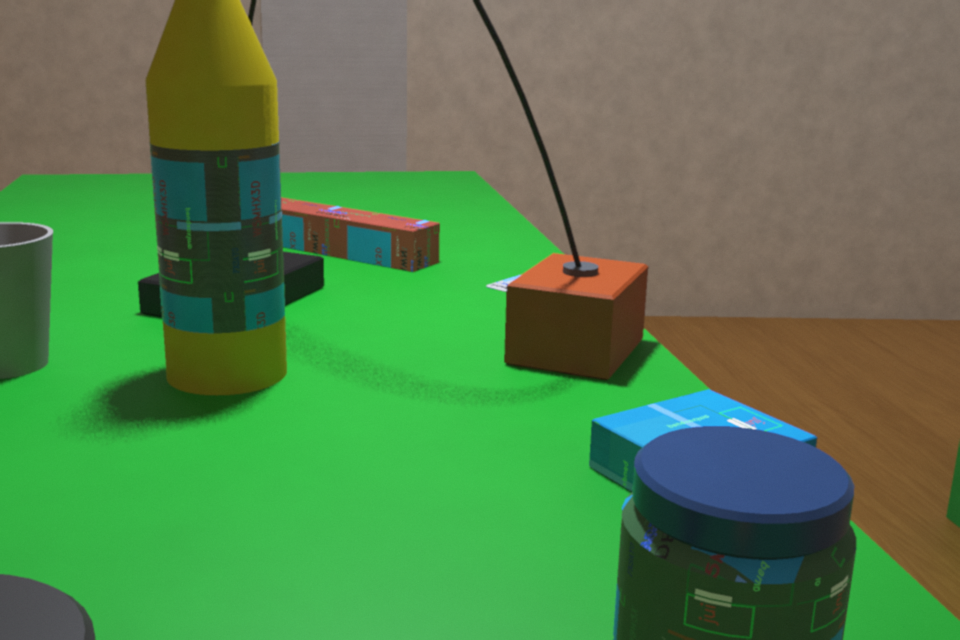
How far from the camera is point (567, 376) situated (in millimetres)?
688

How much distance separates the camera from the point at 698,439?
13.87 inches

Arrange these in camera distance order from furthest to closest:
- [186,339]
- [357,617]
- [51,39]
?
[51,39] → [186,339] → [357,617]

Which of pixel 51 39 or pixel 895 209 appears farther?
pixel 895 209

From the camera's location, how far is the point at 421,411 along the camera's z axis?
2.053ft

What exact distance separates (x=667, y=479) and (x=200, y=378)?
0.391m

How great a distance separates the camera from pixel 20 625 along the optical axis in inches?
9.33

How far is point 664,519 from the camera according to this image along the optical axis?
31.7cm

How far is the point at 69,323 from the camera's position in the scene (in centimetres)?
77.0

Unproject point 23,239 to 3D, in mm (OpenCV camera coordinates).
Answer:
(-301, -53, 691)

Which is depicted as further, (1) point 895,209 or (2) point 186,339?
(1) point 895,209

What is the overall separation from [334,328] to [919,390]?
261.7 centimetres

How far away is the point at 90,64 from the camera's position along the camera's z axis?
10.894 ft

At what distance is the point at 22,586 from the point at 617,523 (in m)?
0.305

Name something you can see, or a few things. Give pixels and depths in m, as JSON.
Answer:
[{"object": "box", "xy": [360, 235], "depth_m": 0.950}]

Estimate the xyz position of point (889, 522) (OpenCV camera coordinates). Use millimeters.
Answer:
(875, 433, 2238)

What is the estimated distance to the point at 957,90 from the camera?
3424 millimetres

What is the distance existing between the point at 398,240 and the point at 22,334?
13.98 inches
